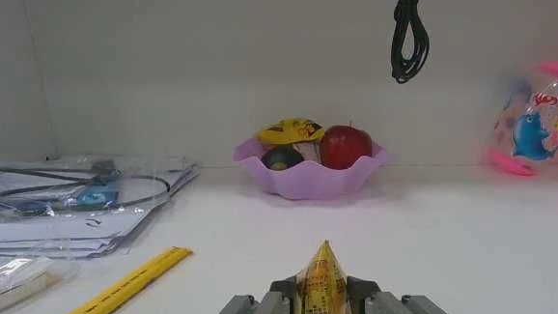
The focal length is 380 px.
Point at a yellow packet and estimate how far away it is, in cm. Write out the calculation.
Pixel: (296, 129)
Edges: (257, 134), (323, 128)
Apparent span = √((323 − 257)² + (134 − 128)²) = 66 px
True span ≈ 9.3 cm
Depth = focal length × true span / apparent span = 380 × 9.3 / 66 = 53.5 cm
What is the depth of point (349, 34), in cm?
58.8
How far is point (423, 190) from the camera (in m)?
0.54
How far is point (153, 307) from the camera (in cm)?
27.7
